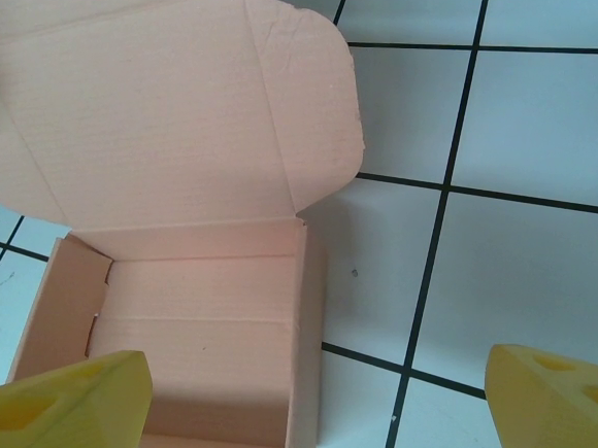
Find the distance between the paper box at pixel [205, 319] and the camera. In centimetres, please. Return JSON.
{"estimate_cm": 23.7}
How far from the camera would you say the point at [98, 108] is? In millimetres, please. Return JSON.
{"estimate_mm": 192}
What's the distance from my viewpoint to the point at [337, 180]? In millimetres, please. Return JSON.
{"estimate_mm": 186}
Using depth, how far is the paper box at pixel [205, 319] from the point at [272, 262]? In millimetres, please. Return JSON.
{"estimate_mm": 51}
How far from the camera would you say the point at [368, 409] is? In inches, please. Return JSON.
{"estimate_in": 7.7}
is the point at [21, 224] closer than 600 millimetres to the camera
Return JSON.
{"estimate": true}
